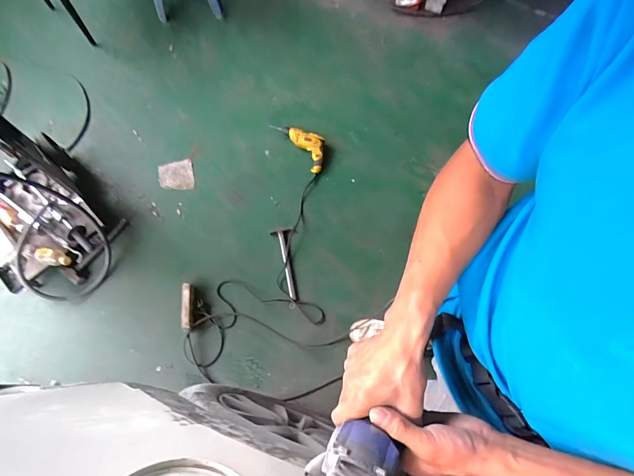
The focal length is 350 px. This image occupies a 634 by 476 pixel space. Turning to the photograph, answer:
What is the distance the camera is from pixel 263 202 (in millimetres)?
1605

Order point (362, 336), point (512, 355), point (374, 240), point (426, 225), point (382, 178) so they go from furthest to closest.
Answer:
point (382, 178) > point (374, 240) > point (362, 336) > point (426, 225) > point (512, 355)

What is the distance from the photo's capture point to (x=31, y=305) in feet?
4.705

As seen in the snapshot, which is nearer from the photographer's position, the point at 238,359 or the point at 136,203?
the point at 238,359

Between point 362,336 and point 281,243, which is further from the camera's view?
point 281,243

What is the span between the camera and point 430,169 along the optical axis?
5.276 ft

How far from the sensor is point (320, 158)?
5.219ft

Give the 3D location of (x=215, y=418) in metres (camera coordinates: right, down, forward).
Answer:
(-0.174, 0.311, 0.591)

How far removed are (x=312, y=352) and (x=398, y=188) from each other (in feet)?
2.639

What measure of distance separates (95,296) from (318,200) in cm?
103.2

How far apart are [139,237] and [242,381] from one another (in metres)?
0.835

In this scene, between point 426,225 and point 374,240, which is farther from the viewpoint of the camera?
point 374,240

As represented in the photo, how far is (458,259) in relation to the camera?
38.8cm

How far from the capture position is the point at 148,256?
1.553 m

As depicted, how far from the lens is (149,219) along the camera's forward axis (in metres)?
1.624

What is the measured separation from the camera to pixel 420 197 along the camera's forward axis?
1538 millimetres

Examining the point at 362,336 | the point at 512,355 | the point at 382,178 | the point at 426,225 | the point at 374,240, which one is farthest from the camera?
the point at 382,178

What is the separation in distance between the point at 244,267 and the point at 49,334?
0.810m

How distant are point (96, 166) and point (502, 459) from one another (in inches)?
80.24

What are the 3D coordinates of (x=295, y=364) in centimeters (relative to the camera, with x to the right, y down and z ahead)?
(-7.9, 47.9, 130.5)

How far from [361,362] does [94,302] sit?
1.419 m

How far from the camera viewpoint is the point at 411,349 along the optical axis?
14.49 inches

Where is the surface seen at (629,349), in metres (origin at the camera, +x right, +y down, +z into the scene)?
(0.188, 0.067, 0.209)
